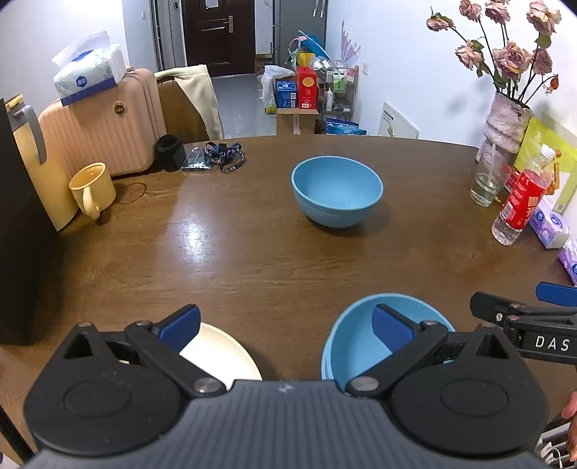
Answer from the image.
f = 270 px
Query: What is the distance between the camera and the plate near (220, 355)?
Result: approx. 277 mm
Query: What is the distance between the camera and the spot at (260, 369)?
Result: approx. 292 mm
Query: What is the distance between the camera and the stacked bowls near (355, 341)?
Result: approx. 256 mm
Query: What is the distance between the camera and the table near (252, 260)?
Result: approx. 403 mm
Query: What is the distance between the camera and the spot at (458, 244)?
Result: approx. 430 mm
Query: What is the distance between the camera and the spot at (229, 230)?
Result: approx. 447 mm
